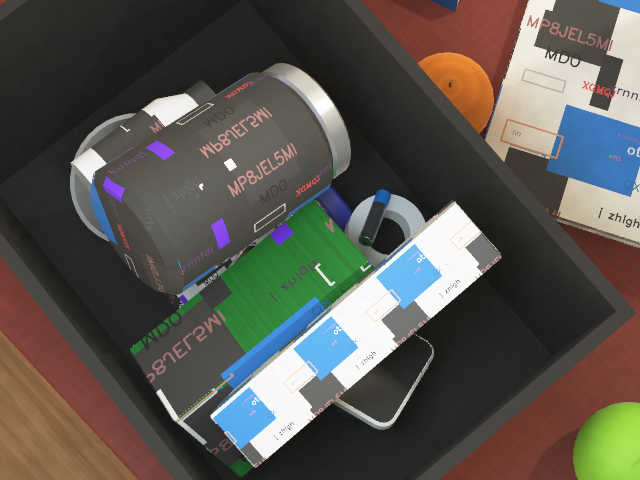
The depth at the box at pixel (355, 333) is 700 mm.
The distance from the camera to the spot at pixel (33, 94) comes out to 857 mm.
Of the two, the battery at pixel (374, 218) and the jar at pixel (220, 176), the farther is the battery.
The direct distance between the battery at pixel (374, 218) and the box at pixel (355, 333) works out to 159 mm.
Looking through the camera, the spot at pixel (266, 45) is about 967 mm away.
